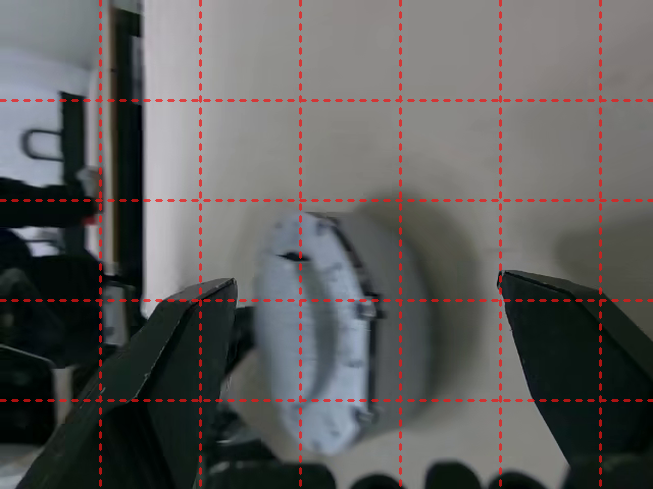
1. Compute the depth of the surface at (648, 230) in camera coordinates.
Roughly 3.8 inches.
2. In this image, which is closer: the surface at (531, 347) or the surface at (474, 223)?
The surface at (531, 347) is closer to the camera.
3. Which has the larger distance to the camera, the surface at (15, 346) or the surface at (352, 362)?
The surface at (15, 346), I'd say.
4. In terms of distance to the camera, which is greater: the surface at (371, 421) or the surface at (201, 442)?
The surface at (371, 421) is the more distant one.
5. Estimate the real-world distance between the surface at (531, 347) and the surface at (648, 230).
Somewhere around 1.7 inches.
